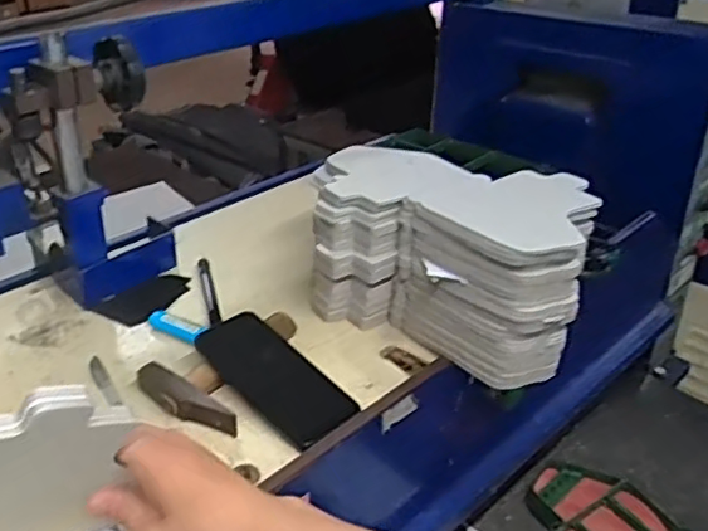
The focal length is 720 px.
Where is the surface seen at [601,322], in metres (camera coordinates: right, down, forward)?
(0.335, 0.075, 1.057)

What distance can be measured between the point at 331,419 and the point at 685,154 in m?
0.71

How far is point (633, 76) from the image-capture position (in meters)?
1.06

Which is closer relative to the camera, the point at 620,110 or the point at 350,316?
the point at 350,316

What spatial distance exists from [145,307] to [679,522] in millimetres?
682

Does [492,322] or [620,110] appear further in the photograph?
[620,110]

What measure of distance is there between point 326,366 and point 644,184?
0.65 m

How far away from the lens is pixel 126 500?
49.4cm

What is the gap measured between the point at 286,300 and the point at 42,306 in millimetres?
277

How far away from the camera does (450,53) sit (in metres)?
1.33

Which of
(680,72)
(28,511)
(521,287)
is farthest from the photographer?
(680,72)

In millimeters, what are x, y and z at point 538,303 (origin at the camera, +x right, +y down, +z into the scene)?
(156, 31, 654)

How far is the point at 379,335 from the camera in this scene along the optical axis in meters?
0.78

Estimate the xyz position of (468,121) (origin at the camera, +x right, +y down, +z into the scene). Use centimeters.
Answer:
(22.2, -28.5, 144.6)

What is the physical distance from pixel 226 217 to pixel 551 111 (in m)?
0.56

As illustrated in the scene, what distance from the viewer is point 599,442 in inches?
41.92

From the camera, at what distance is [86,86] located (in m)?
0.67

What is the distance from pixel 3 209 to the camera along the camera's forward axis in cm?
68.9

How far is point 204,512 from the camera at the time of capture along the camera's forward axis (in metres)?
0.47

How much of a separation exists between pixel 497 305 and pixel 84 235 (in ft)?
1.42

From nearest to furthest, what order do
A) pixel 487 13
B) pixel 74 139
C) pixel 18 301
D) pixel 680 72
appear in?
pixel 74 139 → pixel 18 301 → pixel 680 72 → pixel 487 13

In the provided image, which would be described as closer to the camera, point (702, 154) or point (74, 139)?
point (74, 139)

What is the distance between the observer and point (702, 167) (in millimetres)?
1093
